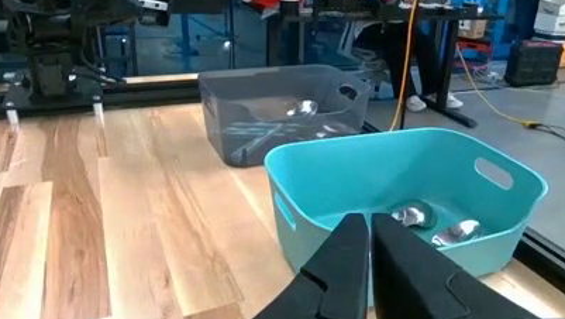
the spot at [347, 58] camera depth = 3.77 metres
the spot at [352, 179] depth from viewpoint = 0.43 metres
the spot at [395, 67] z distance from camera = 3.13 metres
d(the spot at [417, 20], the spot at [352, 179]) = 2.49 metres
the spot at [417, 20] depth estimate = 2.65 metres
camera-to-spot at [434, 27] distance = 3.25 metres
